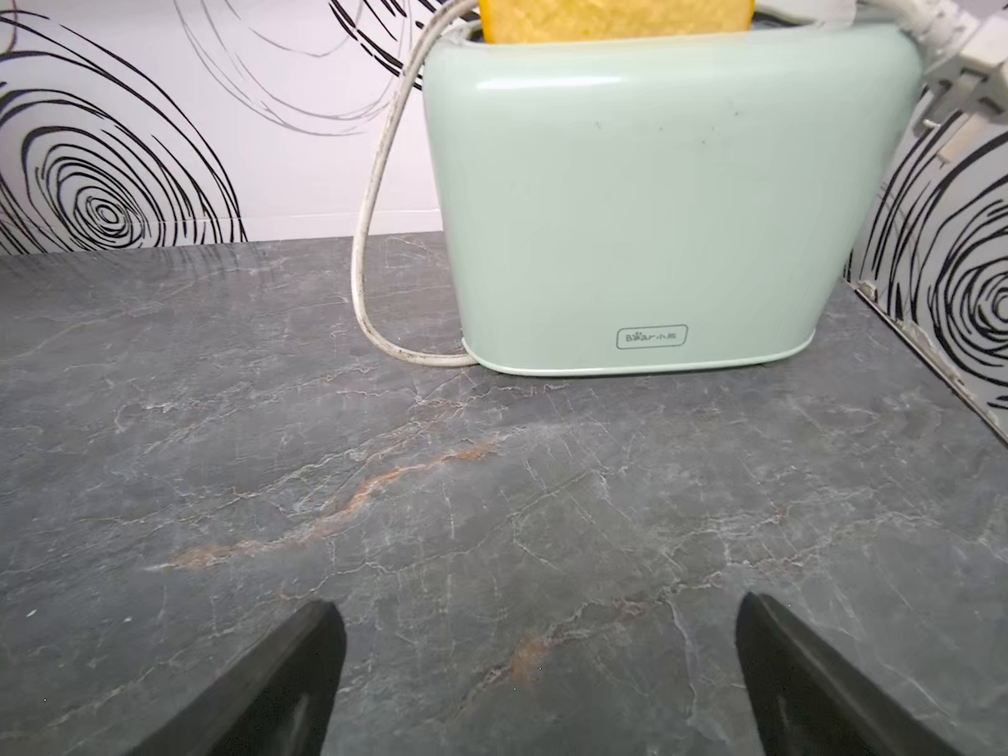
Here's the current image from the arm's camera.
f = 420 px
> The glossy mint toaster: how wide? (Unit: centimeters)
The real width of the glossy mint toaster is roughly 20.6 cm.
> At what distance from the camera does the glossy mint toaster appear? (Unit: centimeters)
From the lens, the glossy mint toaster is about 18.2 cm away.
